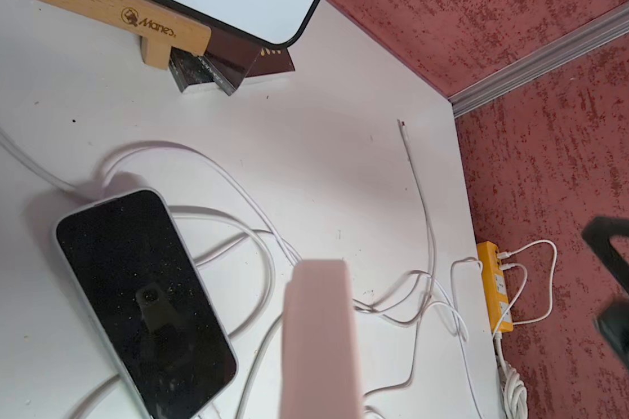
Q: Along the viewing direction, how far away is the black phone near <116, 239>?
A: Somewhere near 24.8 centimeters.
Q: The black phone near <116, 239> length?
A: close to 14.9 centimeters
